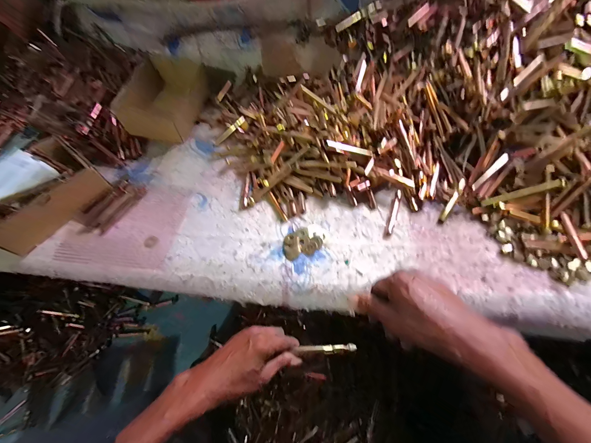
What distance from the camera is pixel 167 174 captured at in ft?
1.728

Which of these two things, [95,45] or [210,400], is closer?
[210,400]

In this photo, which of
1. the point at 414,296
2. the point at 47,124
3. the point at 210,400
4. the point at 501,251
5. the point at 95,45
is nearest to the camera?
the point at 414,296

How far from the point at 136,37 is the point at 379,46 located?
67.9 cm

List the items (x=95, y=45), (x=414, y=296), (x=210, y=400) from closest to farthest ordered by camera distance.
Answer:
(x=414, y=296) < (x=210, y=400) < (x=95, y=45)

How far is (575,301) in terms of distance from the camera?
0.327m

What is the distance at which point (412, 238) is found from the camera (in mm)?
414

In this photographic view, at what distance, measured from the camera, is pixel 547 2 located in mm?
399

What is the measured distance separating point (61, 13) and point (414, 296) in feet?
3.191

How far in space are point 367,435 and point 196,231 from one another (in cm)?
54.6

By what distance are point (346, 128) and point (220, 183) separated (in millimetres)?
262

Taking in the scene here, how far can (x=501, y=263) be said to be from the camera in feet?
1.215

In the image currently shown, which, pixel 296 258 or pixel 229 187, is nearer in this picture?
pixel 296 258

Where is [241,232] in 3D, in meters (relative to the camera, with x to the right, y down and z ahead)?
(-0.092, 0.020, 0.447)

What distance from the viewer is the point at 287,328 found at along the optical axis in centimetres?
74.5

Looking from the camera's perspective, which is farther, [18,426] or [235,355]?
[18,426]

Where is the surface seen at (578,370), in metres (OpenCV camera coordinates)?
(0.743, 0.392, 0.685)

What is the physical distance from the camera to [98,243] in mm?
443

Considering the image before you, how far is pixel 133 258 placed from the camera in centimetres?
42.7

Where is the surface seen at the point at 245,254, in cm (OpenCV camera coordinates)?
(-8.2, 5.4, 42.1)

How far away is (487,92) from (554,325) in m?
0.358

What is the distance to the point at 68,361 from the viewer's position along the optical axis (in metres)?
0.779

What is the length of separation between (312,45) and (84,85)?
0.511m
